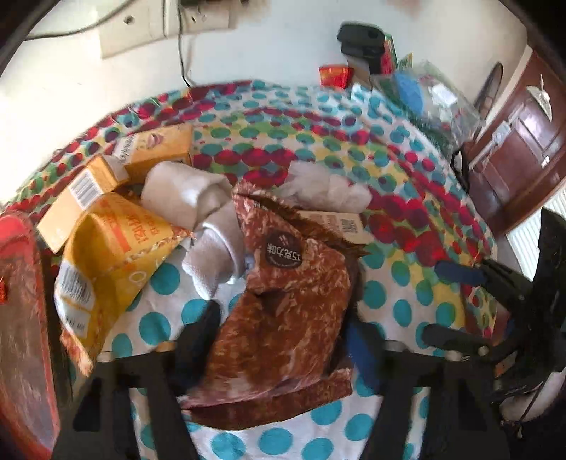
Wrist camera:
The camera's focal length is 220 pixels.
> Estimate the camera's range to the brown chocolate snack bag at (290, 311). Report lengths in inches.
~3.6 in.
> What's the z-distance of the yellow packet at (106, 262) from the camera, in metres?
~0.095 m.
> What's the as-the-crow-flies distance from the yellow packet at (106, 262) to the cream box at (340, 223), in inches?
~6.2 in.
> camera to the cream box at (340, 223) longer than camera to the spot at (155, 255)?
Yep.
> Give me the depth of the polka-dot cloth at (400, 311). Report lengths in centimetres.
~16.0 cm.
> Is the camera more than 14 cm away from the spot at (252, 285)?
Nope.
